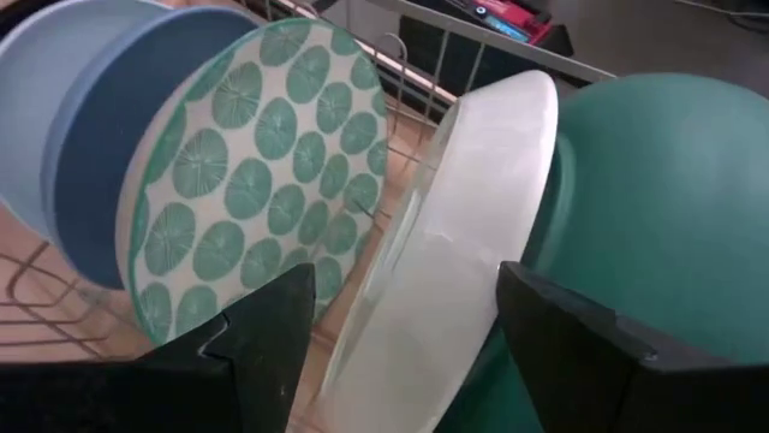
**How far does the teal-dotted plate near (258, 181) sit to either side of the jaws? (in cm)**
Just about 8 cm to the left.

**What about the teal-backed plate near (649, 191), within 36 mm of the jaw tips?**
nope

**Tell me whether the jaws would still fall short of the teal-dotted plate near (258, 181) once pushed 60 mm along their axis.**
yep

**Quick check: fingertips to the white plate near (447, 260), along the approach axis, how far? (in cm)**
Roughly 1 cm ahead of the tips.

